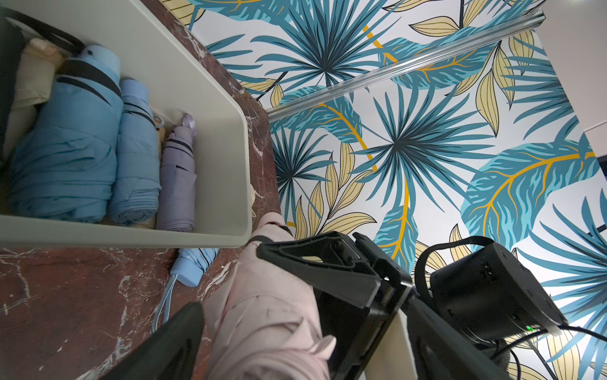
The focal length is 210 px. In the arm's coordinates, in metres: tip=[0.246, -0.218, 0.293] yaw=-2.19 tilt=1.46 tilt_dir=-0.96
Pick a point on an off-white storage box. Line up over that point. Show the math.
Off-white storage box: at (184, 83)
Going straight down, the gripper lands at: (278, 312)
Offset right in the image ~ -0.036 m
Offset up in the image ~ 0.266 m
Image right, in the arm's axes = (cos(yaw), sin(yaw)) = (cos(-2.19), sin(-2.19)) = (-0.580, -0.814)
Image up, in the arm's axes = (-sin(yaw), cos(yaw)) = (0.814, -0.580)
Move = offset right * image right + offset up * image up = -0.036 * (-0.580, -0.814) + 0.266 * (0.814, -0.580) = (0.237, -0.125) m
Goal = tip + move = (0.246, -0.218) + (0.237, -0.125) = (0.483, -0.343) m
Length of the move = sqrt(0.237**2 + (-0.125)**2) = 0.268 m
Lined up to begin with (within 0.02 m)? 0.268 >= 0.02, so no
